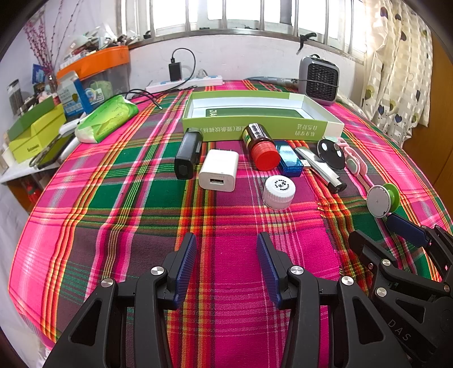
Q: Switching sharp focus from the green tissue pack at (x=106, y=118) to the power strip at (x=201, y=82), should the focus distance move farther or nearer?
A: farther
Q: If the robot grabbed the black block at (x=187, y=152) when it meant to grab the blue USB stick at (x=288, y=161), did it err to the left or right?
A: left
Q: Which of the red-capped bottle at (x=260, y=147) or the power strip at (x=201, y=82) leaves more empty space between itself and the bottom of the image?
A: the power strip
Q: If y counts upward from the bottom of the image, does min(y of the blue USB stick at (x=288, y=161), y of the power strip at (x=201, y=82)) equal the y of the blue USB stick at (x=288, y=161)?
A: yes
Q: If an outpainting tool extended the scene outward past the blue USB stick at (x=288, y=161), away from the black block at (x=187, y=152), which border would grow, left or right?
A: right
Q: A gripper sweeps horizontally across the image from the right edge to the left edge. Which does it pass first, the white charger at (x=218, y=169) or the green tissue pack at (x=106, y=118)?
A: the white charger
